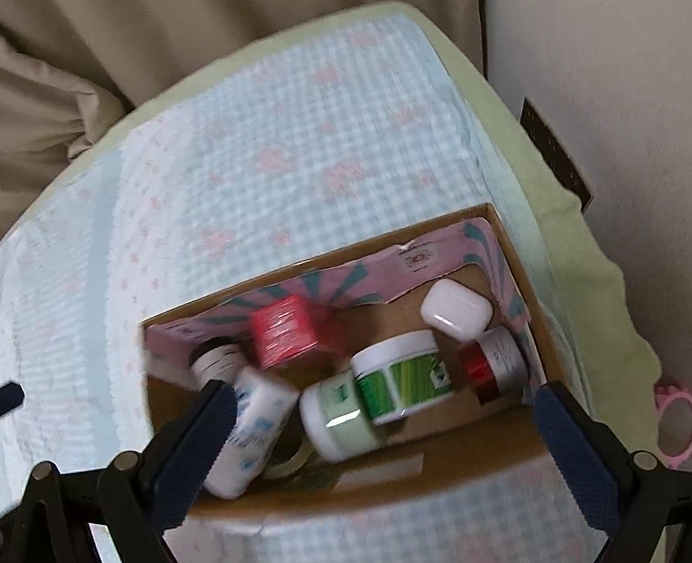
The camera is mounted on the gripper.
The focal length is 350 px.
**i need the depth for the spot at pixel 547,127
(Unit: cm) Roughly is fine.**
roughly 51 centimetres

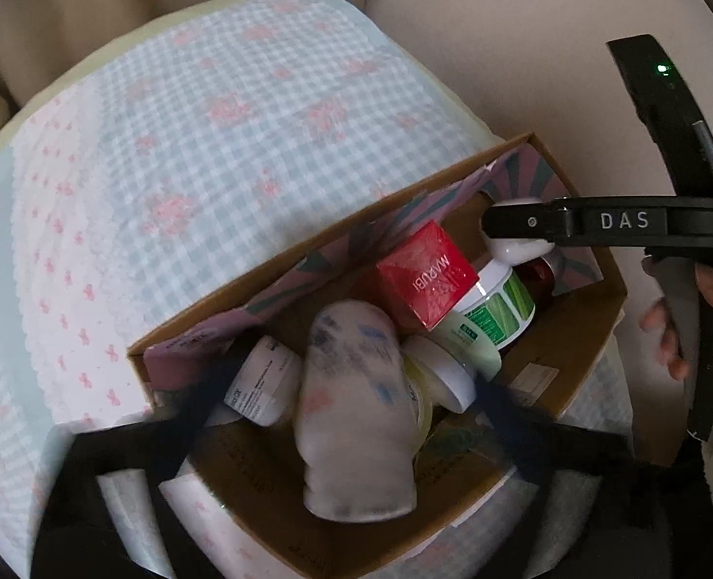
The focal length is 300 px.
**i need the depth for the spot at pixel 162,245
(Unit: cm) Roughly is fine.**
roughly 23 centimetres

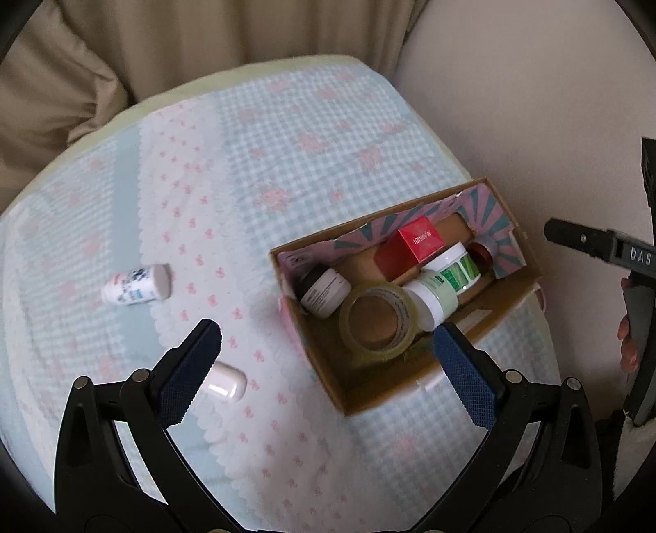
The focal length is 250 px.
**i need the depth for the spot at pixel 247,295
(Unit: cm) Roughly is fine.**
roughly 34 centimetres

